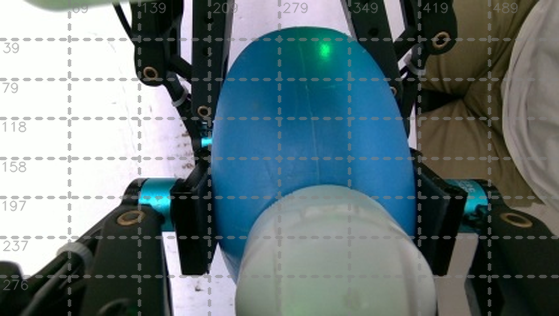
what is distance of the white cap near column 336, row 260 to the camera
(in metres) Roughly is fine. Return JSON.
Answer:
{"result_m": 0.05}
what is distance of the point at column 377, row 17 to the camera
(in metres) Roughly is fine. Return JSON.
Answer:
{"result_m": 0.10}
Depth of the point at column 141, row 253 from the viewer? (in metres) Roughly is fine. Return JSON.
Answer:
{"result_m": 0.06}
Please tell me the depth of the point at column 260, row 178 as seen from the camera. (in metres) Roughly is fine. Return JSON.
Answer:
{"result_m": 0.07}
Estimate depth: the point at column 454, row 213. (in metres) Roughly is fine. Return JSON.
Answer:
{"result_m": 0.07}
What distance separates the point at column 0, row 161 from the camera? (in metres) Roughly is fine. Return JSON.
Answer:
{"result_m": 0.31}
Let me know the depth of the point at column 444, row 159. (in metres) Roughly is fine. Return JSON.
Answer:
{"result_m": 0.43}
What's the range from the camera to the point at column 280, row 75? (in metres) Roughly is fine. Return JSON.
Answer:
{"result_m": 0.07}
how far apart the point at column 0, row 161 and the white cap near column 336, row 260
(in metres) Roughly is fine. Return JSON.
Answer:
{"result_m": 0.41}
